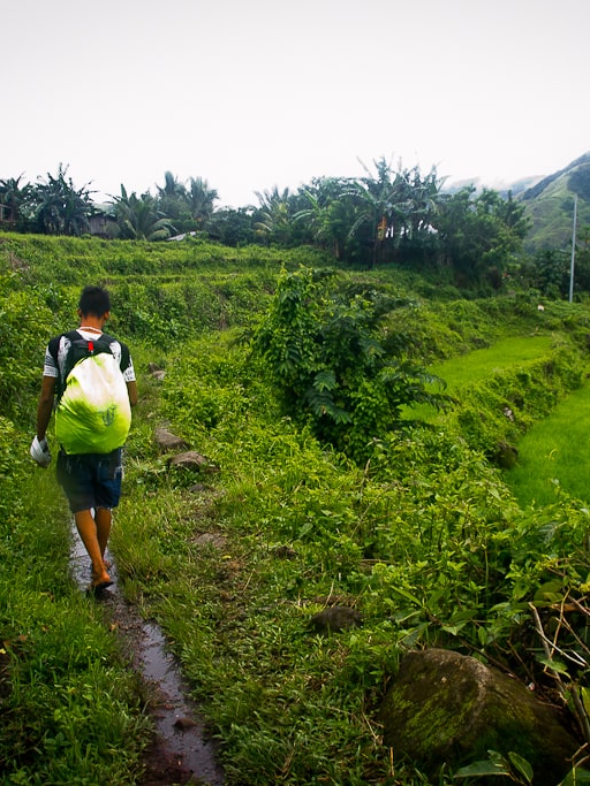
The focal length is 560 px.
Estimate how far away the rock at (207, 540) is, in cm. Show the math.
Opposite edges: (193, 538), (226, 542)
Real span ≈ 22.7 cm
Apparent span = √((226 - 193)² + (542 - 538)²) = 33 px
Depth = focal length · real span / apparent span = 560 · 22.7 / 33 = 385.2 cm
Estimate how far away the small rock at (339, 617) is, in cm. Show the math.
Opposite edges: (309, 621), (362, 621)
Real span ≈ 27.2 cm
Apparent span = 362 - 309 = 53 px
Depth = focal length · real span / apparent span = 560 · 27.2 / 53 = 287.4 cm
